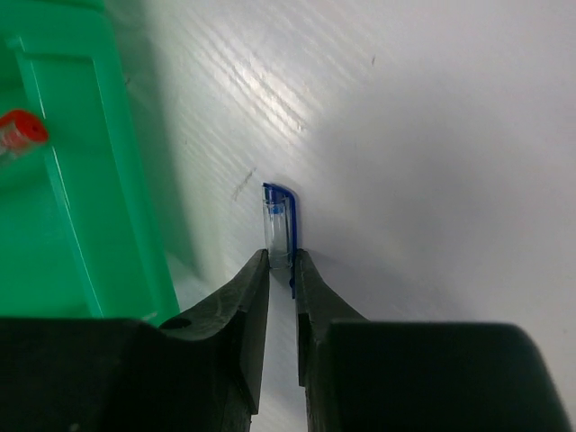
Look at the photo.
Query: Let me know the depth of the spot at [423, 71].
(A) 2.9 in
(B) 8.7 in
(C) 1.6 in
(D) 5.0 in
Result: D
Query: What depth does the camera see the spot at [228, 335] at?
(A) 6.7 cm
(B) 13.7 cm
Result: A
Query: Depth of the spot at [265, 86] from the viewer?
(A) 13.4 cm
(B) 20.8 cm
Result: A
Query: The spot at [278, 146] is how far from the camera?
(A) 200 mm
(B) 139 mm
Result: B
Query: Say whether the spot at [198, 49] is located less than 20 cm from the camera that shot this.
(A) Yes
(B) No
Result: A
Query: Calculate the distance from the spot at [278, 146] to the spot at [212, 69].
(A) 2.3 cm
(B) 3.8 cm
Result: B
